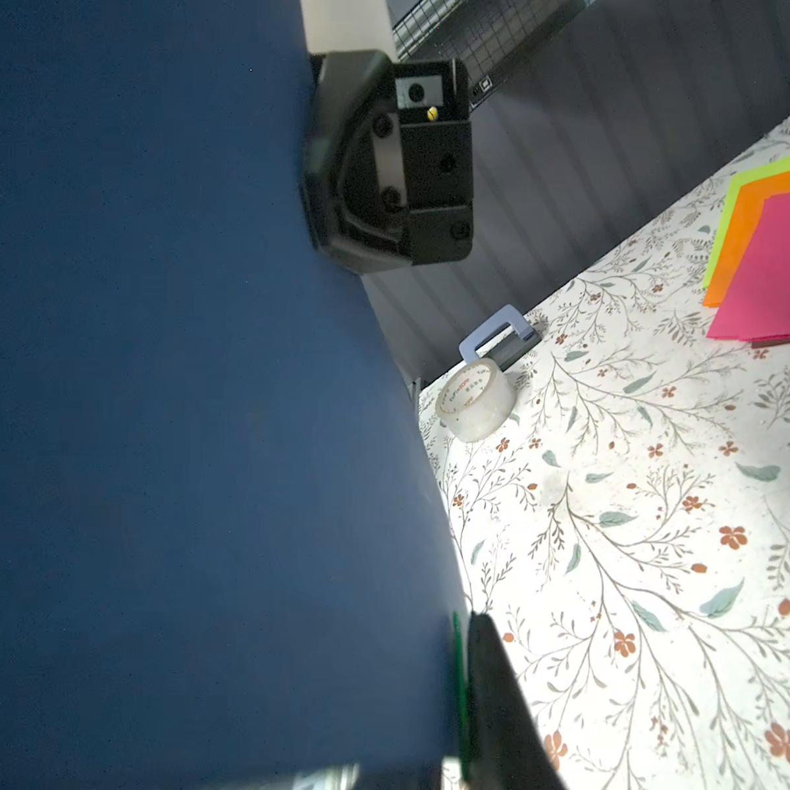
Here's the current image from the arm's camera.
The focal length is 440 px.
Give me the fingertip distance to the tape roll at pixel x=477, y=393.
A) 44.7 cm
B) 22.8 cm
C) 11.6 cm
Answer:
A
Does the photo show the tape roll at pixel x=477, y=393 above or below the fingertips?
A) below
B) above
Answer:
B
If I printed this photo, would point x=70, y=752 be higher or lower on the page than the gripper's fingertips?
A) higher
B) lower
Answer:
B
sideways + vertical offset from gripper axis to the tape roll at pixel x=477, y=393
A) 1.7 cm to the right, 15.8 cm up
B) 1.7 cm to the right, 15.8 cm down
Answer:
B
